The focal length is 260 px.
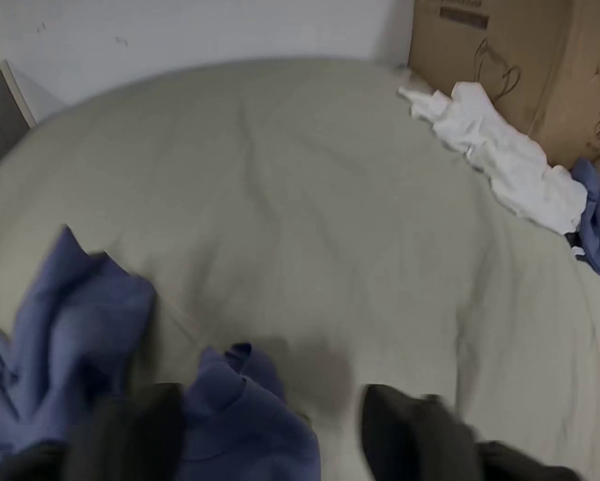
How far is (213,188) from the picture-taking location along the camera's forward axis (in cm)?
24.8

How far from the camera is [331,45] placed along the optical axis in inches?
27.62

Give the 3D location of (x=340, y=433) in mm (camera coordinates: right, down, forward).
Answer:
(25, 102, 117)

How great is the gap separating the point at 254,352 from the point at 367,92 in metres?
0.491

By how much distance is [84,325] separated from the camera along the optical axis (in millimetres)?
103

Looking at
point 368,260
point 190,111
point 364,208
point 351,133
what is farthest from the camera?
point 190,111

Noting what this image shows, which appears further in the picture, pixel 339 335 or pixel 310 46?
pixel 310 46

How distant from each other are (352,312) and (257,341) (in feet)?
0.208

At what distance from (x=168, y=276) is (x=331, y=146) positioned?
8.97 inches

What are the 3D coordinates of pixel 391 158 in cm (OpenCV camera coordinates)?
(10.6, -9.5, 28.9)

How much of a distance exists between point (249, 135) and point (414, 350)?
0.298 metres

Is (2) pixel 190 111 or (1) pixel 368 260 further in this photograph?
(2) pixel 190 111

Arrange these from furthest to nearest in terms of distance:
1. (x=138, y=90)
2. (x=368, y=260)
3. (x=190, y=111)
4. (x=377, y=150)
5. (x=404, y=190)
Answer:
(x=138, y=90) > (x=190, y=111) > (x=377, y=150) > (x=404, y=190) > (x=368, y=260)

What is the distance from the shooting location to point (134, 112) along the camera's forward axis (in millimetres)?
442

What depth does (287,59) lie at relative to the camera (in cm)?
66.8

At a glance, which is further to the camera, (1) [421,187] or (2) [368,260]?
(1) [421,187]

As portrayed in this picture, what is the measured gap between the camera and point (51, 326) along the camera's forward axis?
9.4 centimetres

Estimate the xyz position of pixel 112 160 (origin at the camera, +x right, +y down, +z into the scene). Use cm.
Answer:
(-26.2, -12.5, 30.8)

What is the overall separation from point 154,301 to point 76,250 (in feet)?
0.221

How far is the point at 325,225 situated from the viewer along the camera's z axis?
21.6 centimetres

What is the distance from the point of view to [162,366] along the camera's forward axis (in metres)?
0.136

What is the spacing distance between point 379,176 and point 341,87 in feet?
0.996

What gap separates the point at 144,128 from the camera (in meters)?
0.369
